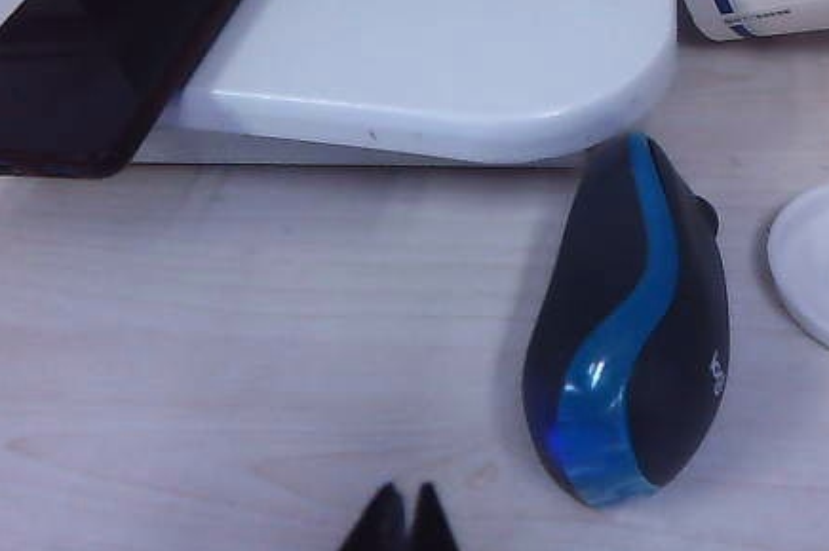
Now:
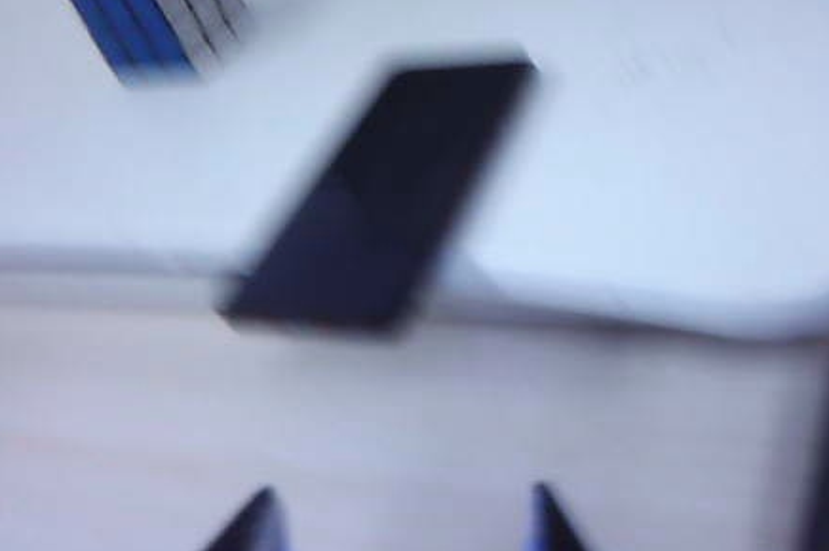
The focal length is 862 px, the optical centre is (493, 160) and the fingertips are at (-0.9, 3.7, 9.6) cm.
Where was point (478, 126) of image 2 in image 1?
out of view
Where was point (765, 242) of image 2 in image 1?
[522, 70]
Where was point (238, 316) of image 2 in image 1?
out of view
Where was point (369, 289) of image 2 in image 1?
[92, 123]
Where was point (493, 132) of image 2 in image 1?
out of view
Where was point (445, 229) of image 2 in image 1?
[182, 58]
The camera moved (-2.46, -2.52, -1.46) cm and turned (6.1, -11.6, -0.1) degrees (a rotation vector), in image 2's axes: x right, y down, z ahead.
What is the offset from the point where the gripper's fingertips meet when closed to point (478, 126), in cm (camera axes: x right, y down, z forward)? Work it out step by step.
Match in image 1: out of view, so can't triangulate
Depth by eye ≈ 35.2 cm
Right of the camera = (x − centre x) × depth ÷ focal length = (478 − 493) × 35.2 ÷ 862 = -0.6 cm
Down from the camera = (y − centre y) × depth ÷ focal length = (126 − 160) × 35.2 ÷ 862 = -1.4 cm
Offset = (right, down, depth) − fingertips = (-0.6, -1.4, 35.2) − (-0.9, 3.7, 9.6) = (0.3, -5.1, 25.6) cm
Would the fingertips close on that exact spot? no
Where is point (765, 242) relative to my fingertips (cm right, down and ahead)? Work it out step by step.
Match in image 1: (522, 70)
Lens distortion: small
With the camera's turn undone = (522, 70) rotated by (-6.1, 11.6, 0.1) degrees = (700, 161)
Shift in y = 161 − 242 = -81 px
Pixels from centre = 161 − 160 = 1 px
Depth = (focal length × move down − pixels from centre × move ahead) ÷ shift = (862 × (-2.52) − 1 × (-1.46)) ÷ (-81) = (-2172.24 − (-1.46)) ÷ (-81) = -2170.78 ÷ (-81) = 26.8 cm
Right of the camera = (x − centre x) × depth ÷ focal length = (765 − 493) × 26.8 ÷ 862 = 8.5 cm
Down from the camera = (y − centre y) × depth ÷ focal length = (242 − 160) × 26.8 ÷ 862 = 2.5 cm
Offset = (right, down, depth) − fingertips = (8.5, 2.5, 26.8) − (-0.9, 3.7, 9.6) = (9.4, -1.2, 17.2) cm
Would the fingertips close on that exact spot? no
